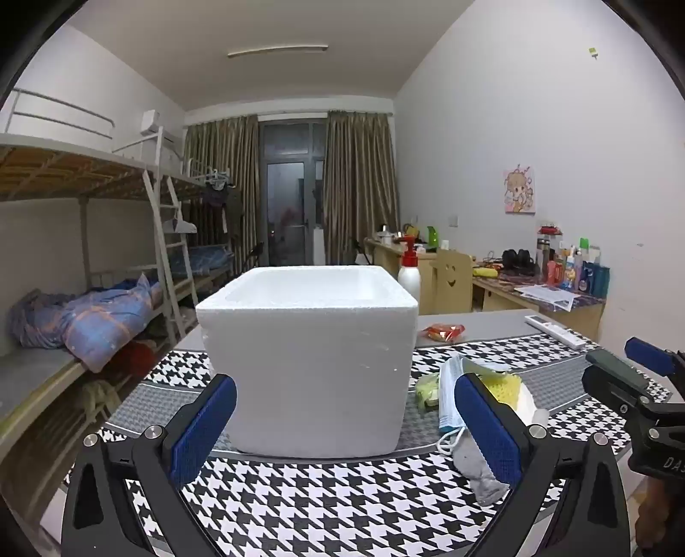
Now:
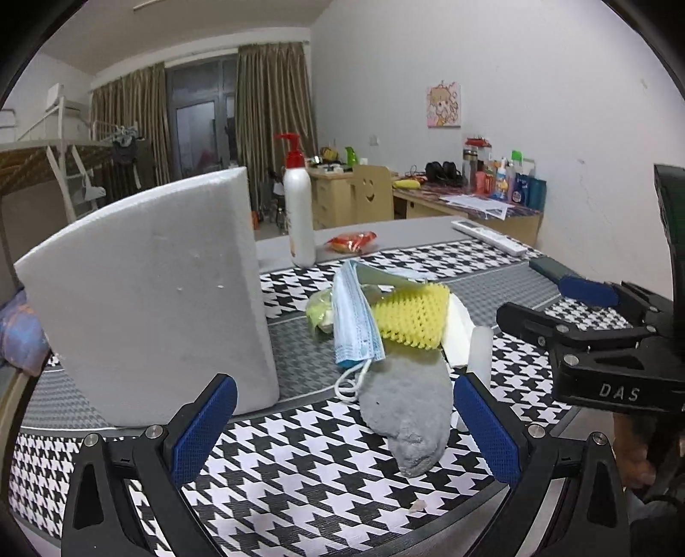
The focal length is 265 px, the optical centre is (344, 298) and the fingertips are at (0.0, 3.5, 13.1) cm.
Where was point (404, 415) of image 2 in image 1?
[486, 463]
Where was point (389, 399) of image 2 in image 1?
[474, 455]
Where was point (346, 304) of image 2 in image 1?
[451, 387]
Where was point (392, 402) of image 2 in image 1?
[476, 457]
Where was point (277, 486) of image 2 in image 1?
[391, 507]
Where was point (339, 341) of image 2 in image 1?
[443, 413]
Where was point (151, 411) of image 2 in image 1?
[283, 445]
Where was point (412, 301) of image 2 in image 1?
[494, 387]
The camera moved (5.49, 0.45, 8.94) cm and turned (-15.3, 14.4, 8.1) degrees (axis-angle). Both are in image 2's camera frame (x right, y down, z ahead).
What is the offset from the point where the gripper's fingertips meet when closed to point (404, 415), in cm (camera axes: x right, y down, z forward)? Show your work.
Match in image 1: (486, 463)
Lens distortion: too large to triangulate
Depth by eye ≈ 15.5 cm
Right of the camera ≈ 3.8 cm
Down from the camera ≈ 7.5 cm
From the fingertips = (right, down, depth) − fingertips = (3.8, 7.5, 15.5) − (0.0, 3.5, 13.1) = (3.8, 4.0, 2.4) cm
If I closed now, would that point be between the fingertips? no
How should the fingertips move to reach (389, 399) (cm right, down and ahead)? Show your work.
Match in image 1: (474, 455)
Lens distortion: too large to triangulate
Depth by eye ≈ 18.5 cm
Right of the camera ≈ 3.3 cm
Down from the camera ≈ 7.5 cm
From the fingertips = (right, down, depth) − fingertips = (3.3, 7.5, 18.5) − (0.0, 3.5, 13.1) = (3.3, 4.0, 5.4) cm
If I closed now, would that point be between the fingertips? no
